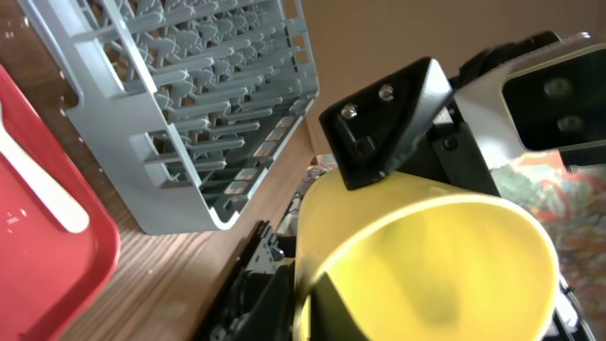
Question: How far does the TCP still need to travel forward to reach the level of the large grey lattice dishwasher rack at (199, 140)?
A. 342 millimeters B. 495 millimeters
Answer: A

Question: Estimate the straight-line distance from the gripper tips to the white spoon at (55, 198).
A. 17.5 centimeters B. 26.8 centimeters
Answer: B

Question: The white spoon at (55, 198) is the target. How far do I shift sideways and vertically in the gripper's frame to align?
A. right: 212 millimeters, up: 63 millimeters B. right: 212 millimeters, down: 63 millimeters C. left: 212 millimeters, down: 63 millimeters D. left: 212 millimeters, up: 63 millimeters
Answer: C

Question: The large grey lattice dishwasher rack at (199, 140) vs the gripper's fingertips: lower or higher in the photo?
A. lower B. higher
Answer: B

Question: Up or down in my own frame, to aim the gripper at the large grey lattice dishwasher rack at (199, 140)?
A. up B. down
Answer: B

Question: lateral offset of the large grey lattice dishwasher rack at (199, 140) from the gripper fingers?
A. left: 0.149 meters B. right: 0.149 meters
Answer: A

